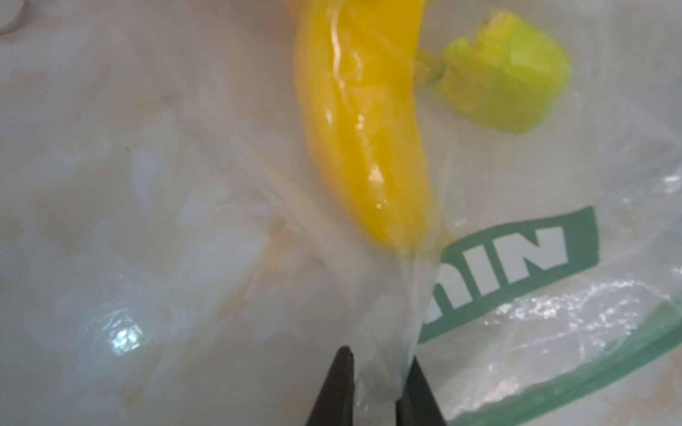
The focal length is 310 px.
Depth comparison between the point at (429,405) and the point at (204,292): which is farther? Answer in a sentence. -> My answer is the point at (204,292).
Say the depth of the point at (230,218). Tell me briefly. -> About 12.1 cm.
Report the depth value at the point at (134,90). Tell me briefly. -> Roughly 12.6 cm.
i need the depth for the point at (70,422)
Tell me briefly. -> Looks like 11.3 cm.
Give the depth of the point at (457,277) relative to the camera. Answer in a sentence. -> I'd say 11.8 cm.
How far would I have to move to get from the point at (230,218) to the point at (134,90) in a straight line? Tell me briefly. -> approx 6.0 cm
